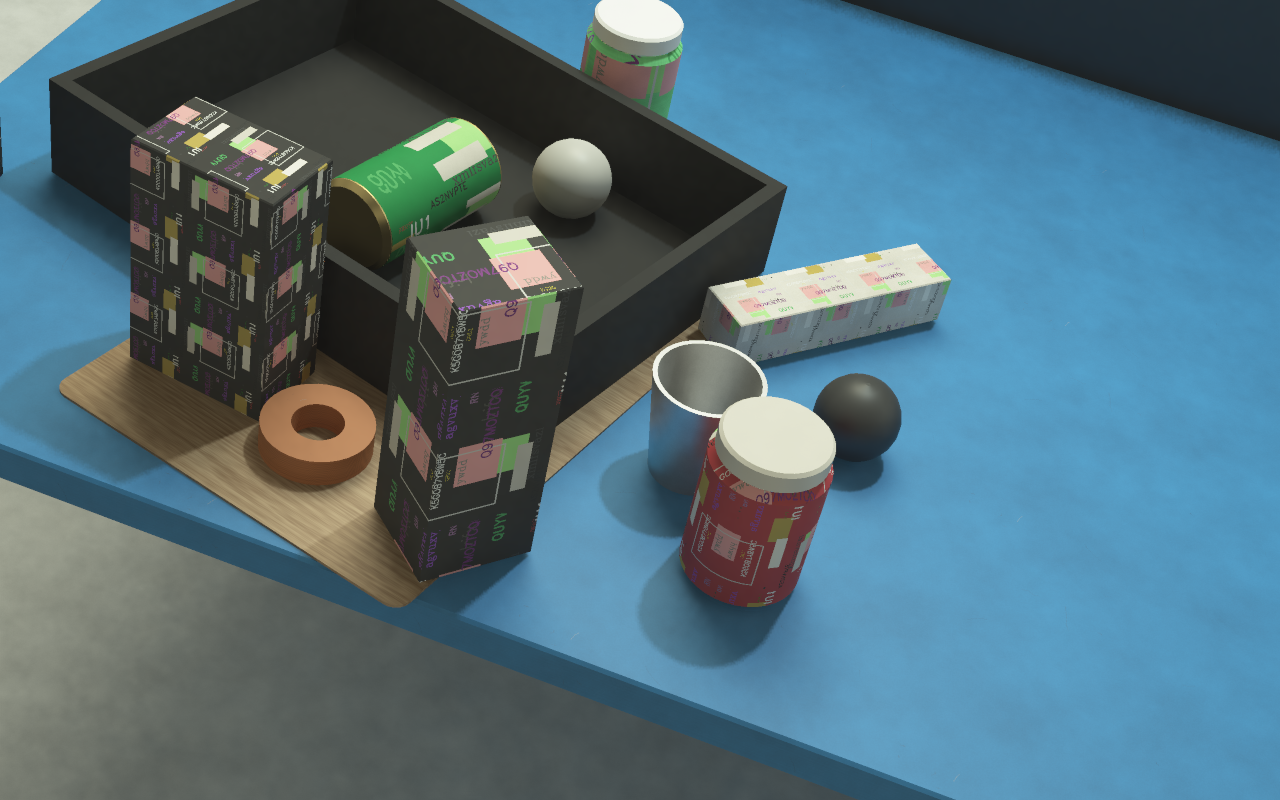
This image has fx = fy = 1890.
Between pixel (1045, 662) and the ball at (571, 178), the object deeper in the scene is the ball at (571, 178).
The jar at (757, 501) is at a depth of 1.05 m.
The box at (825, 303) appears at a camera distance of 1.28 m.
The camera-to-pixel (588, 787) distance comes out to 1.78 m.
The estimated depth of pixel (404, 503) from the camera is 1.07 m.
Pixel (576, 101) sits 1.38 m from the camera.
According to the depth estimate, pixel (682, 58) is 1.56 m from the camera.
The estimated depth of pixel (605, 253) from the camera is 1.33 m.
